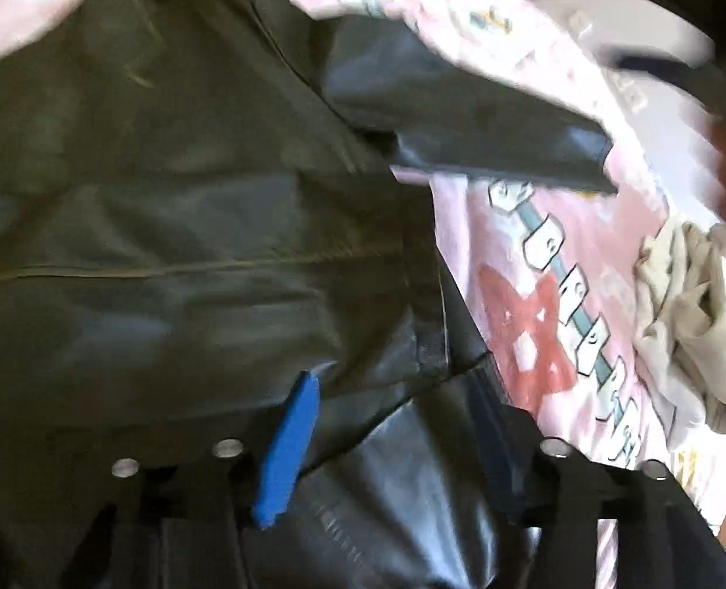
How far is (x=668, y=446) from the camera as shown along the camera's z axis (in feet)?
1.380

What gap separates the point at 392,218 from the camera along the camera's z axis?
27.6 cm

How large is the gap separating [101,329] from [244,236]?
11.8 centimetres

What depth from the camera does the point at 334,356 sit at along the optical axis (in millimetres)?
241

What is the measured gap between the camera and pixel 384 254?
27.3 centimetres

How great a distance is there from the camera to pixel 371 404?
9.67 inches

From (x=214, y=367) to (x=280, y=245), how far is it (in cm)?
9.2

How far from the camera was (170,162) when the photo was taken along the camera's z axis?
222 mm

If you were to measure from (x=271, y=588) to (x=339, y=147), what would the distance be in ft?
1.084

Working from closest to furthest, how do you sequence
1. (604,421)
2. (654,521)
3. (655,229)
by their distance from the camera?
1. (654,521)
2. (604,421)
3. (655,229)

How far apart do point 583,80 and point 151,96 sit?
70.4 cm

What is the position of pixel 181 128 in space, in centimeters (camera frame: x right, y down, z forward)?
(-13.8, -12.2, 22.6)

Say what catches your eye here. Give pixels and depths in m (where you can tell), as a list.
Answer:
- pink patterned sheet (561, 263): 0.362 m
- crumpled beige cloth (702, 322)
- dark leather jacket (150, 193): 0.214 m

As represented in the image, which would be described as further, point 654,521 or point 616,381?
point 616,381

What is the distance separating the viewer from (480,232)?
1.059ft

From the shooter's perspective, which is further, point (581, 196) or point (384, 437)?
point (581, 196)

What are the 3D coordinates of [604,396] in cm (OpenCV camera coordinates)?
(29.1, 12.6, 35.8)

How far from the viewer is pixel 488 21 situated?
450mm
